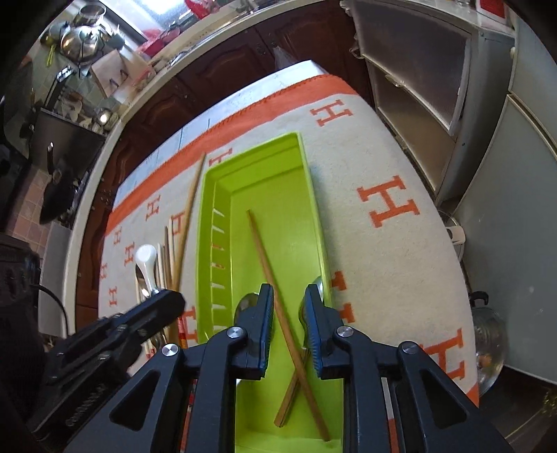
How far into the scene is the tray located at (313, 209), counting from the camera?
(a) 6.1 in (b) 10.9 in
(a) 6.1 in
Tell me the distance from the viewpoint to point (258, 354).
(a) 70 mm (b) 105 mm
(a) 70 mm
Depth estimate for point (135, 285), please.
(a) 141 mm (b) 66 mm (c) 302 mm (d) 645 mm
(c) 302 mm
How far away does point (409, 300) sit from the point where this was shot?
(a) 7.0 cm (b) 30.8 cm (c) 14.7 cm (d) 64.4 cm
(c) 14.7 cm
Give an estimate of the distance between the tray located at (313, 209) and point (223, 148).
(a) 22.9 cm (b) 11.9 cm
(a) 22.9 cm
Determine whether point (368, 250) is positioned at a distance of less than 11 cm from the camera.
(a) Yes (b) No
(b) No
